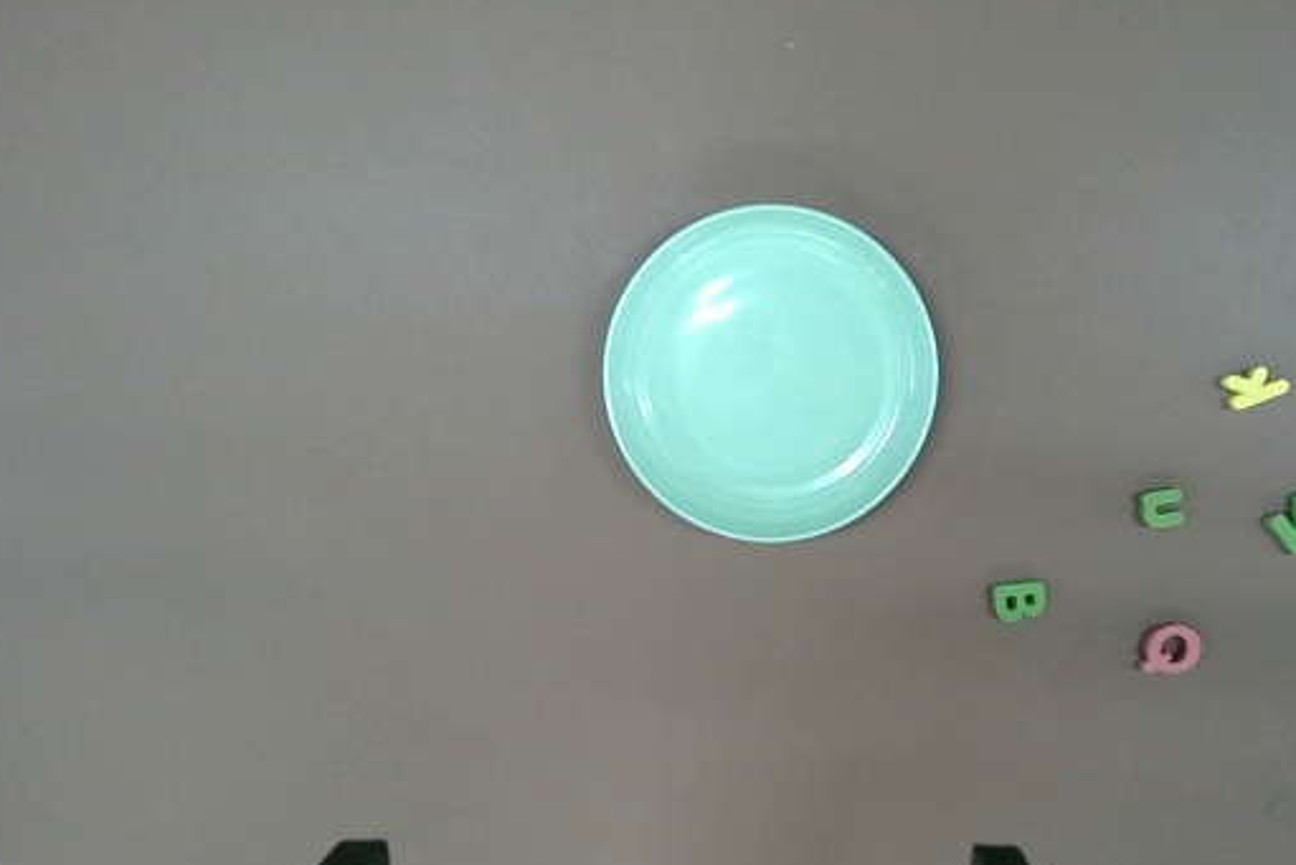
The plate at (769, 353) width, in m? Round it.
0.20 metres
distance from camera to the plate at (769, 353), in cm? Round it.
60 centimetres
